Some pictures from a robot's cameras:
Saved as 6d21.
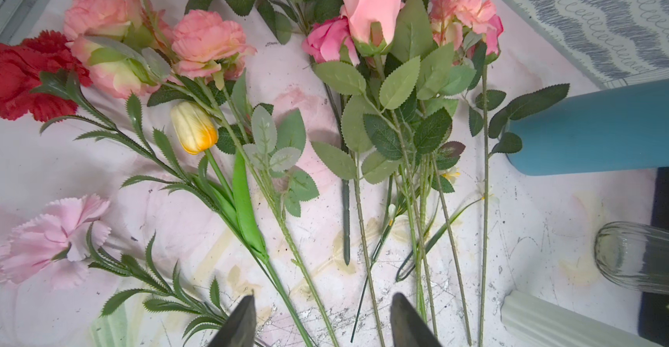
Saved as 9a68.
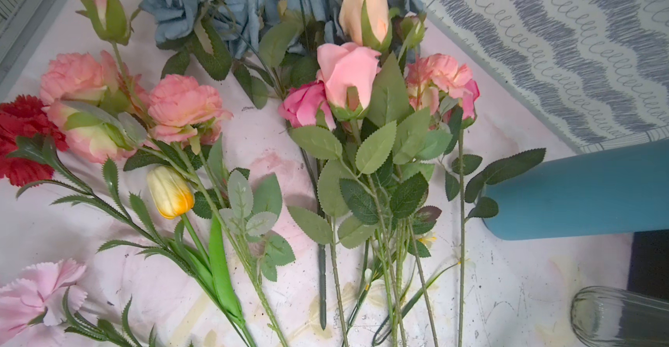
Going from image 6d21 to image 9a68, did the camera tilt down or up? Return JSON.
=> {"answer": "up"}
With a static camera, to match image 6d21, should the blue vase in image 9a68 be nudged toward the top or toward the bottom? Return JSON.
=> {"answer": "toward the top"}
